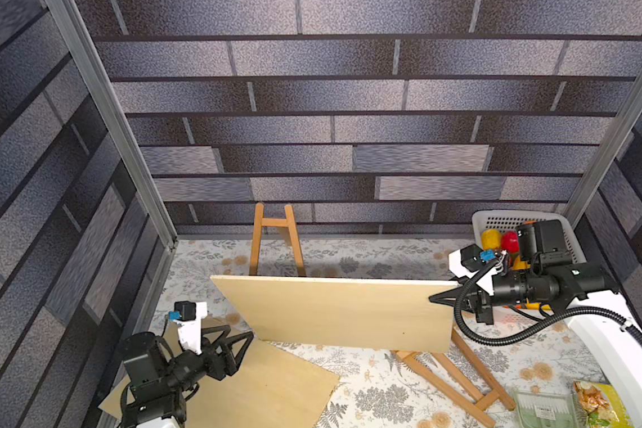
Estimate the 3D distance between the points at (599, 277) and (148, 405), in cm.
67.0
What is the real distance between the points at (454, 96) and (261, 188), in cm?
55.6
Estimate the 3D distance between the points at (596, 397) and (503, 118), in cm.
67.1
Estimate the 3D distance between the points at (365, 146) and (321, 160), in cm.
12.1
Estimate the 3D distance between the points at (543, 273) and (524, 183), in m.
0.65
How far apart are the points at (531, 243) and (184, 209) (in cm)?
95.8
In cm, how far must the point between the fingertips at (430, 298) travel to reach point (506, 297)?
12.6
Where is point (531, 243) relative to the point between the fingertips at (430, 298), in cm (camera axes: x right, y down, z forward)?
13.9, -9.0, -8.4
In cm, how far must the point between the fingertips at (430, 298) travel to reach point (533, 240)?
19.0
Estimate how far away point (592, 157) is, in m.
1.06
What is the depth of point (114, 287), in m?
0.99
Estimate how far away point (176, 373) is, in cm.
68.2
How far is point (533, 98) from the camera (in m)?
0.95
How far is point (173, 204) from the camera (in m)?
1.18
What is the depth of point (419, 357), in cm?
98.1
